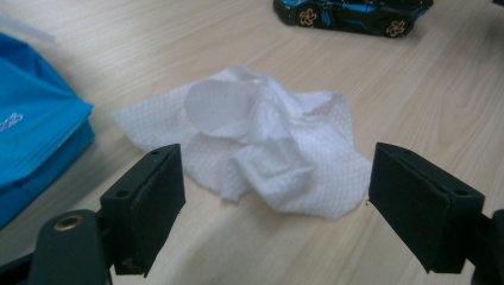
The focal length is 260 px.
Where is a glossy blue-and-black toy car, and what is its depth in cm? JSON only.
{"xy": [385, 18], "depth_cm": 24.8}
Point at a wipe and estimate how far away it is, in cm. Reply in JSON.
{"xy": [263, 135], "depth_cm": 13.5}
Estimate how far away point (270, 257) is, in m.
0.131
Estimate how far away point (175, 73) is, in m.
0.202
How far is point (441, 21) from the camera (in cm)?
29.3
